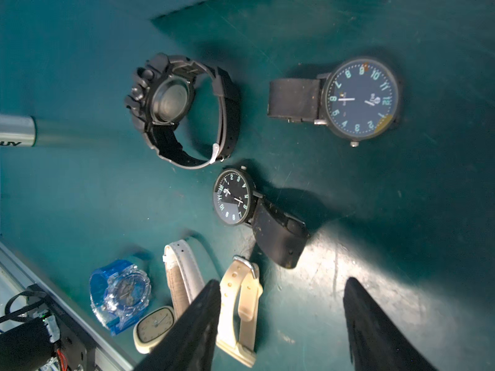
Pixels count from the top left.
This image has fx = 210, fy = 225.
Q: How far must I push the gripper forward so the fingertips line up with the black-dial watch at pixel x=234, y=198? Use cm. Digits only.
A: 6.7
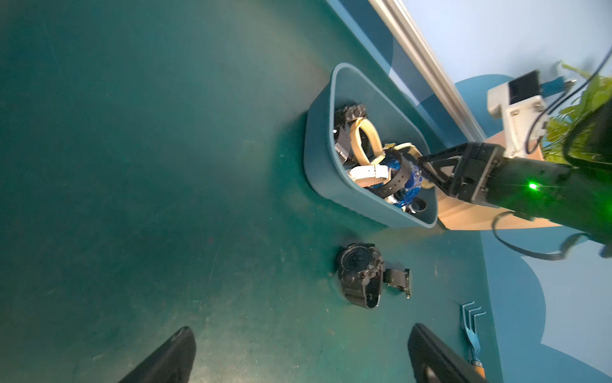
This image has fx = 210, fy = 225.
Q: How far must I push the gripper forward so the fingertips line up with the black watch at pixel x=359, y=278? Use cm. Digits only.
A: 11.2
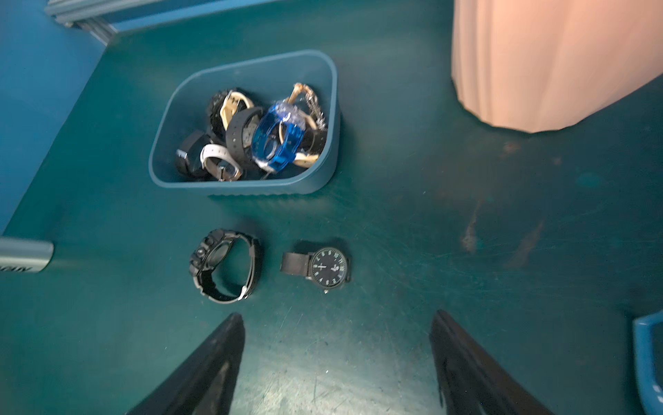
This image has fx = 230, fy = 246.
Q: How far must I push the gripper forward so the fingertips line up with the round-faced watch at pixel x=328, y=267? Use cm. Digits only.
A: 12.7
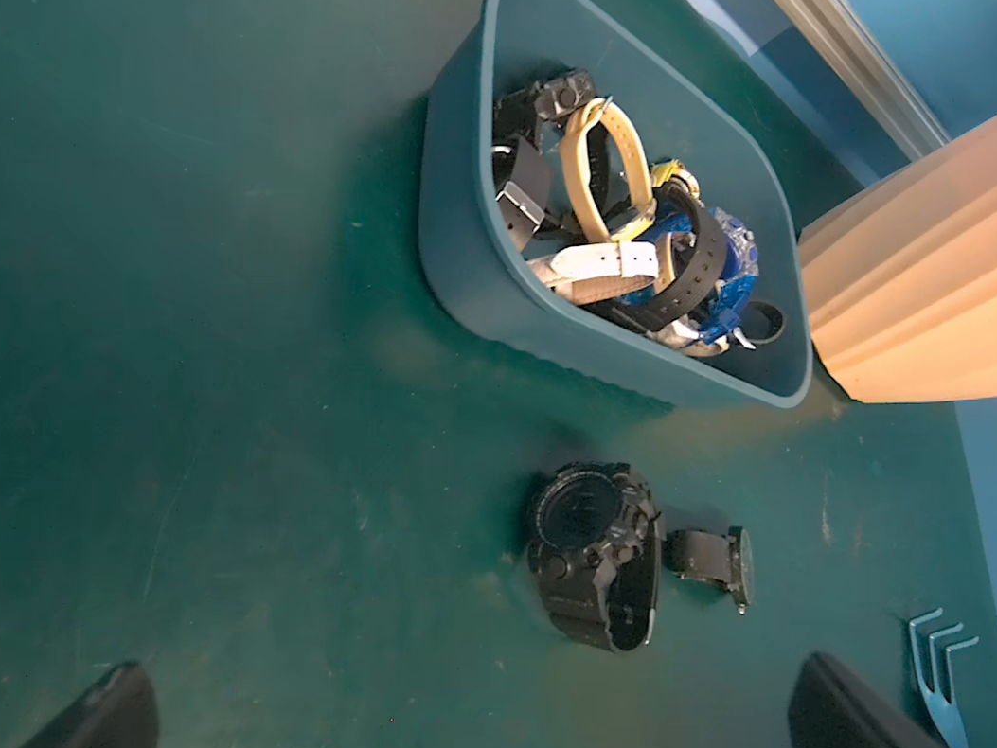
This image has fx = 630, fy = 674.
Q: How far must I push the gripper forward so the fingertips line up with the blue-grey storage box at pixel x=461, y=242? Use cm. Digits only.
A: 16.7
